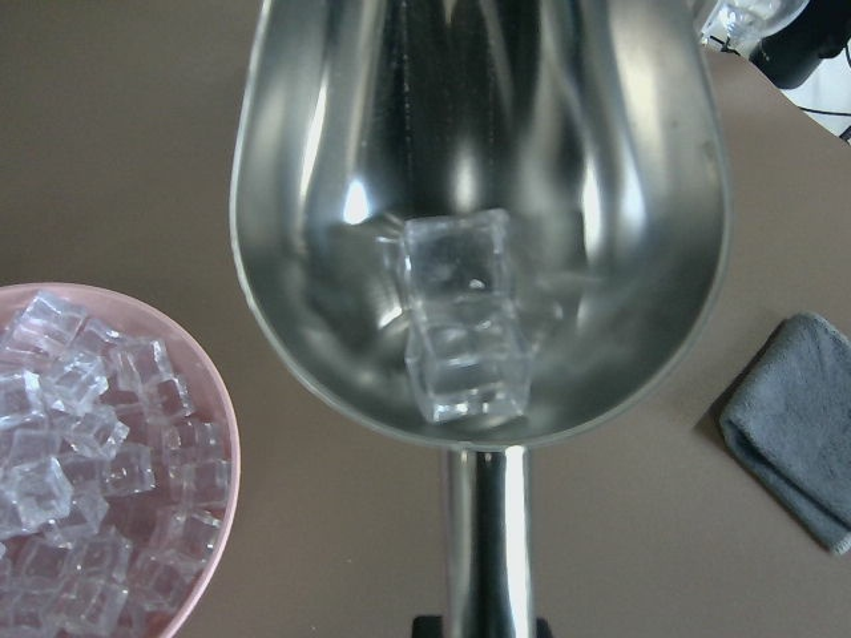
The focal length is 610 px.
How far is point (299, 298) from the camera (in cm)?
16.0
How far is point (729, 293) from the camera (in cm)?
46.8
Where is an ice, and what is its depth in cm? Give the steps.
Pixel: (468, 352)
Endpoints: (411, 320), (517, 312)
Size in pixels = √((517 - 411)² + (320 - 312)²) = 106 px
True size ≈ 2.8 cm
Distance from the camera = focal length · true size / size in pixels = 610 · 2.8 / 106 = 16.1 cm
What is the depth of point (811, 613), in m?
0.372
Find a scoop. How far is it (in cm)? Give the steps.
Pixel: (563, 116)
Endpoints: (258, 319), (704, 319)
Size in pixels = 704 - 258 = 446 px
True size ≈ 11.6 cm
Distance from the camera = focal length · true size / size in pixels = 610 · 11.6 / 446 = 15.9 cm
